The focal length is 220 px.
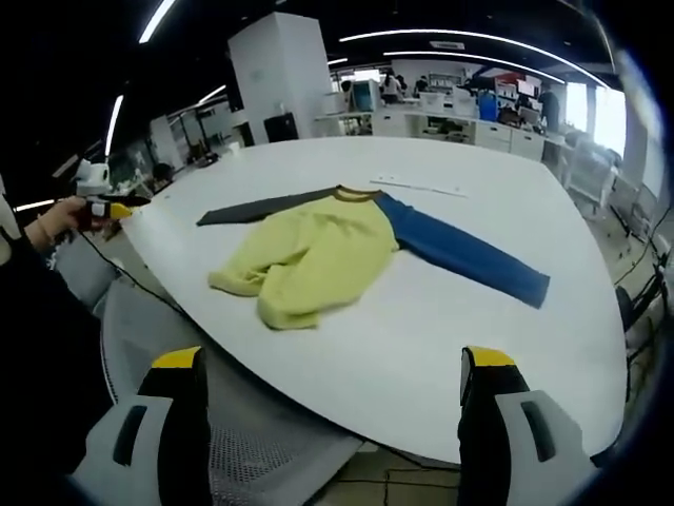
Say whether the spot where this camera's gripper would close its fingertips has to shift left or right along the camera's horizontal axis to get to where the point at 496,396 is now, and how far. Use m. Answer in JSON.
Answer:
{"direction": "right", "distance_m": 0.049}

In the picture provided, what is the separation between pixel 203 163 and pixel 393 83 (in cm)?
401.2

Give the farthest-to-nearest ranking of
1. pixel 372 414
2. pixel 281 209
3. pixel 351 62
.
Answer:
pixel 351 62 → pixel 281 209 → pixel 372 414

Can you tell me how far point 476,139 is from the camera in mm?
1702

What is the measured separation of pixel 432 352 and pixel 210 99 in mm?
6699

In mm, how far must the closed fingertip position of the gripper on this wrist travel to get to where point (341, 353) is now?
158

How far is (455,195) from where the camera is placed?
510 millimetres

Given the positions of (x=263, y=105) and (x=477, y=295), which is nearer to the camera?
(x=477, y=295)

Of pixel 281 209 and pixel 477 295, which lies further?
pixel 281 209

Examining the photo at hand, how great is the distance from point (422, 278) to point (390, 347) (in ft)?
0.43

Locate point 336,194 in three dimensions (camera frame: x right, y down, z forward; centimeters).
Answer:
(1.1, -16.2, 59.6)

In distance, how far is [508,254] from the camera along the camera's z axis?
327 mm

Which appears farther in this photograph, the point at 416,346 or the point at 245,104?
the point at 245,104

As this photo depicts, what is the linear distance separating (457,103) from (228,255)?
8.295 feet

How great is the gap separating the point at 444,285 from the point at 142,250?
37.79 inches

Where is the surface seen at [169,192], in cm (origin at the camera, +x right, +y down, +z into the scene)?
(-114.2, -43.0, 121.0)

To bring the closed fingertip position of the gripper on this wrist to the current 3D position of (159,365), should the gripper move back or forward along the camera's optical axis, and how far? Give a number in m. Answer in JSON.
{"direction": "back", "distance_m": 0.057}

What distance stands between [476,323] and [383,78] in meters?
5.09

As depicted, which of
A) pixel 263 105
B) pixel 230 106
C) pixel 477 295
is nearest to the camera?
pixel 477 295

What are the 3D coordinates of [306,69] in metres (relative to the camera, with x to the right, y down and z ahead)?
(-0.363, -2.626, 2.349)

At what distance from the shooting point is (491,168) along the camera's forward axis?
625 mm

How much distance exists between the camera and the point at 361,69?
3.98 meters

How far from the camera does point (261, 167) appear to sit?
3.281ft

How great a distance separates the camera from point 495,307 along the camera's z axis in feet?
0.86

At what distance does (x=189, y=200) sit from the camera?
89.5cm

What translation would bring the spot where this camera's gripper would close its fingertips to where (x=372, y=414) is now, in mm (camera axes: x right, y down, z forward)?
(33, 124, 71)

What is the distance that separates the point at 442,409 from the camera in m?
0.18
